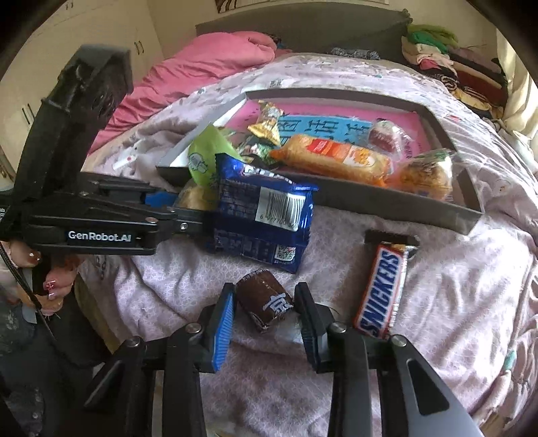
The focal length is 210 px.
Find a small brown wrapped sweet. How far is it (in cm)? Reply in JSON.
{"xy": [266, 301], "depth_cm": 9.8}
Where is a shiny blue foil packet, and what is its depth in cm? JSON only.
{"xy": [261, 219], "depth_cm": 12.1}
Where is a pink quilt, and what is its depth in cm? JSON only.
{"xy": [208, 64], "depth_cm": 54.8}
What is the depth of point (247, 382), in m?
0.092
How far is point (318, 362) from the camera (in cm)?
6.2
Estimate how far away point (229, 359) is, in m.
0.103
